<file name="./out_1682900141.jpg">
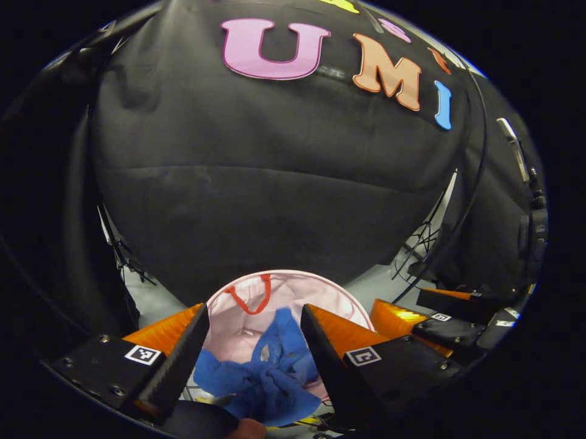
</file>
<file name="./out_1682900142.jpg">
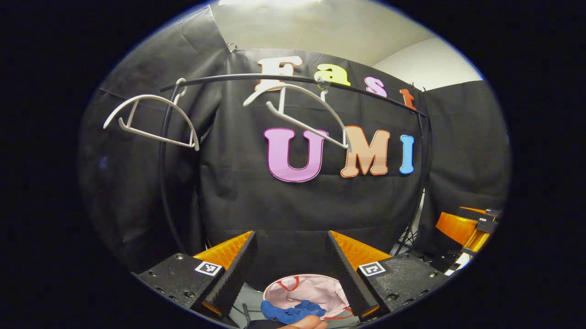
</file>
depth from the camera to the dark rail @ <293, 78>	11 inches
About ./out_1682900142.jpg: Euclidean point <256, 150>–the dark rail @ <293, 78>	18 inches
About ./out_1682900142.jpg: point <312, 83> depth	12 inches
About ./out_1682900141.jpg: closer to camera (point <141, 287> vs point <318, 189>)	Point <318, 189>
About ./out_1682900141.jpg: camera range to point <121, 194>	14 inches
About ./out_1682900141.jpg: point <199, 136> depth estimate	15 inches
